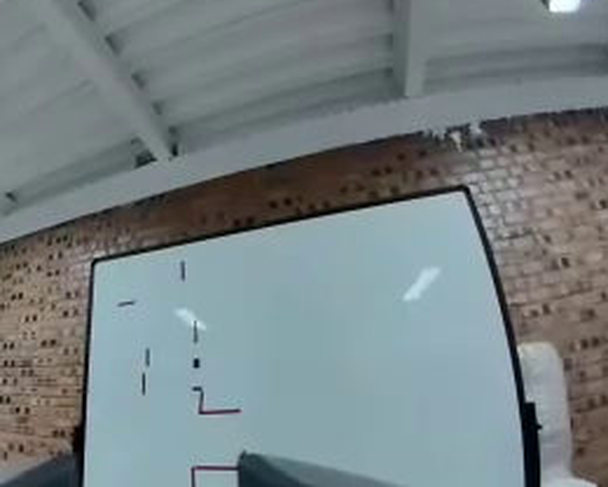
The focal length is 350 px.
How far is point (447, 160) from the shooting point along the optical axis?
1.966 metres

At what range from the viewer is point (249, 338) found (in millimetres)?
929

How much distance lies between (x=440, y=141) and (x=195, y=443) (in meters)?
1.897

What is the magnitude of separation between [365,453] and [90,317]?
2.971ft

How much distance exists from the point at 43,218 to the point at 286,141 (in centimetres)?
181.0

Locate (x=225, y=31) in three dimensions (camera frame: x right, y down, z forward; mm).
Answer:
(-331, -1119, 1732)

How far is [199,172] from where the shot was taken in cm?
209.3

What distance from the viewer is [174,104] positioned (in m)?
2.043

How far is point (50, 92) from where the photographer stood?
64.32 inches

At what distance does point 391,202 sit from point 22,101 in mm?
2076

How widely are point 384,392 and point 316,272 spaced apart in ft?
1.136

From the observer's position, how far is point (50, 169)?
216.0 centimetres

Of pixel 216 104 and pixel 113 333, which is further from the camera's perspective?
pixel 216 104

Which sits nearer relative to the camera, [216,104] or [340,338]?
[340,338]

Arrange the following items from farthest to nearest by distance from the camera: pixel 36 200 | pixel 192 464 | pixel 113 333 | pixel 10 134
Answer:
pixel 36 200
pixel 10 134
pixel 113 333
pixel 192 464

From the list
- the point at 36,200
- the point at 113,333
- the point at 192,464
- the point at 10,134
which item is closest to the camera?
the point at 192,464

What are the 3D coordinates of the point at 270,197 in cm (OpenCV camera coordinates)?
(-17.5, -24.8, 195.7)

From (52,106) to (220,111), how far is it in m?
1.075

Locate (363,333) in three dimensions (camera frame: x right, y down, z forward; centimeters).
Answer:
(15.5, 22.0, 91.6)

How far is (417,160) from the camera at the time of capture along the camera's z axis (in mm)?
1979

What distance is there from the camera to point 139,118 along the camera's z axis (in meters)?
1.834

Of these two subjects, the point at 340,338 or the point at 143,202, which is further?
the point at 143,202

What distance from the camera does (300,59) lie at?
6.639 ft
